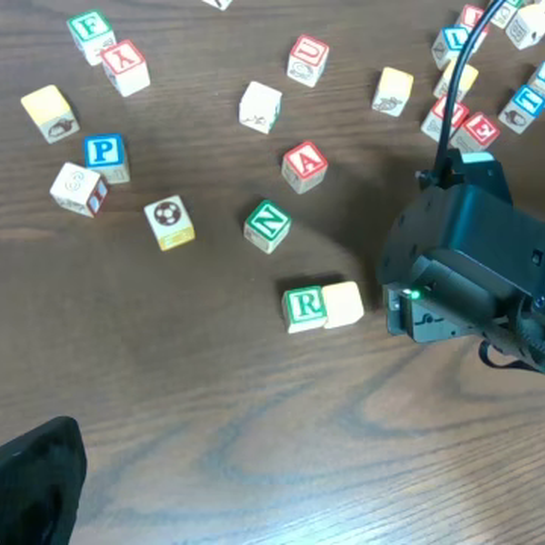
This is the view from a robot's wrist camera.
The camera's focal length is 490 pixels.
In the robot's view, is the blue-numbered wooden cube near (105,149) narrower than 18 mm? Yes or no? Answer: no
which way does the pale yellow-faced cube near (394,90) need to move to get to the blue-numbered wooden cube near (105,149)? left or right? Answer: left
